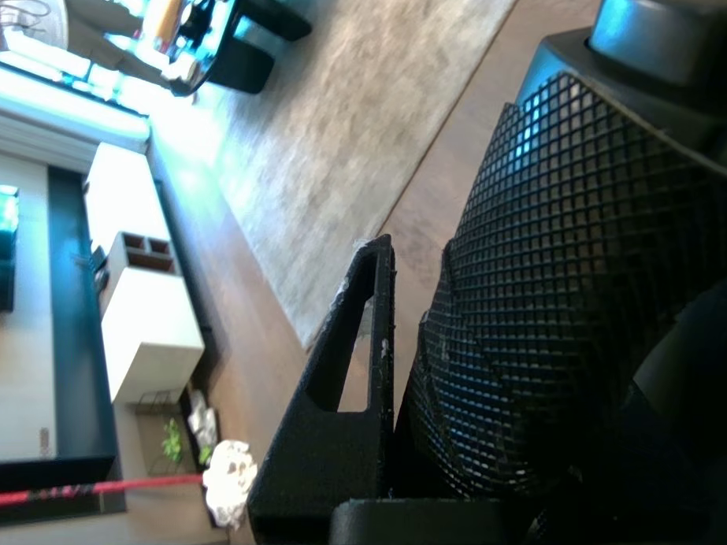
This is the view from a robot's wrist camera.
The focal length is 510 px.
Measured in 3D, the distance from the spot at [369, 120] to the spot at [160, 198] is 2.31 metres.
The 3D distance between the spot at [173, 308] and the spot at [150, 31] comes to 1.37 metres.
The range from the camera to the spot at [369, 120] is 2.05 metres.
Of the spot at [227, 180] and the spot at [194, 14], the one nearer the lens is the spot at [194, 14].
